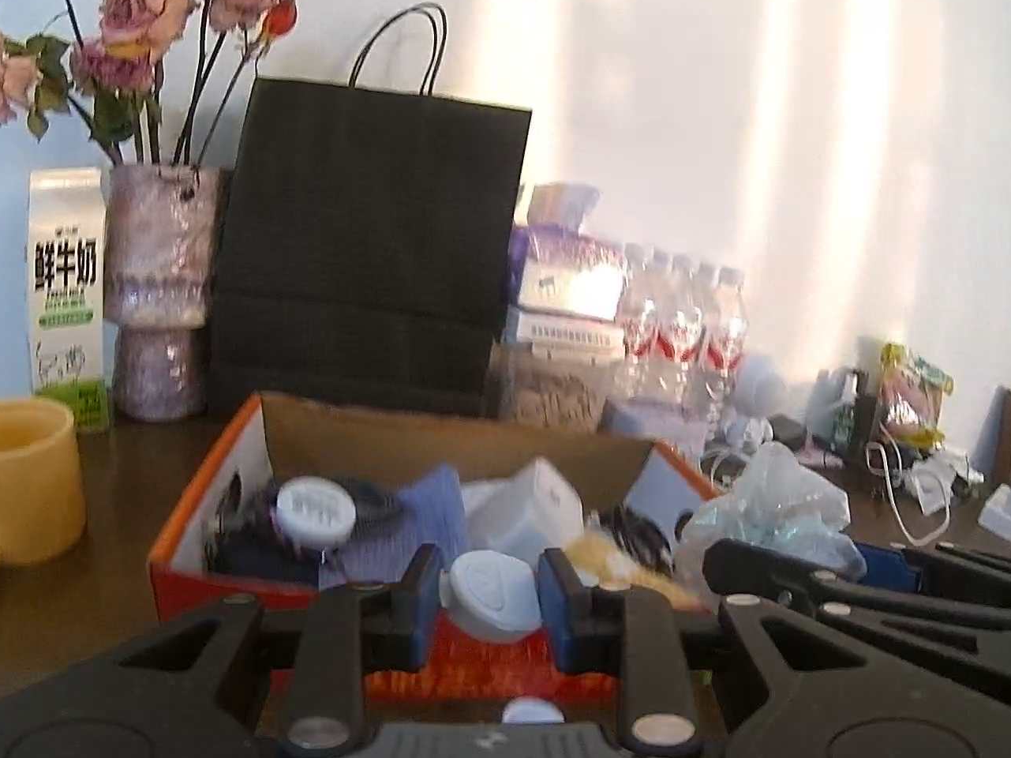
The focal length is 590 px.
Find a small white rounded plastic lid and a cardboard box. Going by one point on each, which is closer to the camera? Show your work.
Small white rounded plastic lid: at (315, 510), depth ≈ 28.3 cm
Cardboard box: at (280, 435), depth ≈ 43.2 cm
Comparison: 28.3 < 43.2
Answer: small white rounded plastic lid
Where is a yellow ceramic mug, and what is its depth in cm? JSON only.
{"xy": [13, 503], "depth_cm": 25.5}
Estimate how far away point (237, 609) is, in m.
0.09
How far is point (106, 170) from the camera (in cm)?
48.6
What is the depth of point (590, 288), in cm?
51.3
